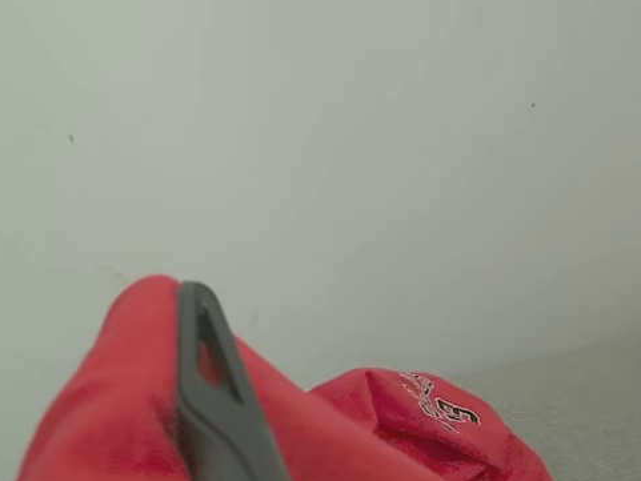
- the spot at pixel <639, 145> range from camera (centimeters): 90.1
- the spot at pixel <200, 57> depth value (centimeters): 69.9
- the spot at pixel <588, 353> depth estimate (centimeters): 58.5
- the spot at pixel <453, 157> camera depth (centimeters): 82.2
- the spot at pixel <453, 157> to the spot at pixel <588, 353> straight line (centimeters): 31.2
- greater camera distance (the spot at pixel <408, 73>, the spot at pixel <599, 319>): spot at pixel <599, 319>
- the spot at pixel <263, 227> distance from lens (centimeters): 76.1
